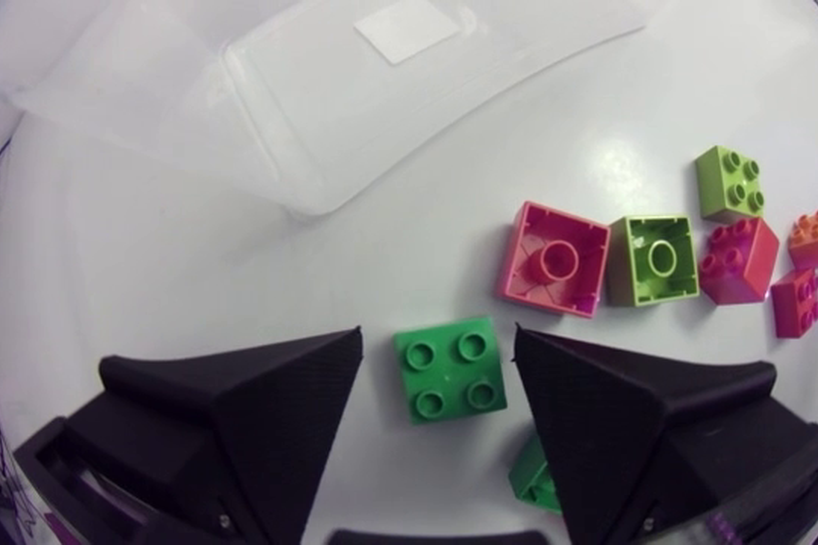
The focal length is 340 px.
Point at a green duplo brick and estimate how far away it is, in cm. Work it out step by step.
Position in the image: (452, 368)
Opposite edges: (402, 381), (500, 361)
Apparent span = sqrt((500 - 402)^2 + (381 - 361)^2) = 100 px
Real span: about 3.2 cm
Distance = focal length * real span / apparent span = 340 * 3.2 / 100 = 10.9 cm
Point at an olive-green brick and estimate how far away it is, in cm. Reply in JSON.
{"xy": [655, 261], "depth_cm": 11.1}
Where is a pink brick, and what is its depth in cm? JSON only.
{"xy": [555, 259], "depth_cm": 11.1}
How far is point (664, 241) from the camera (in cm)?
10.5
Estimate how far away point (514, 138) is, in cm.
13.6
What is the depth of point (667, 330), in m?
0.120
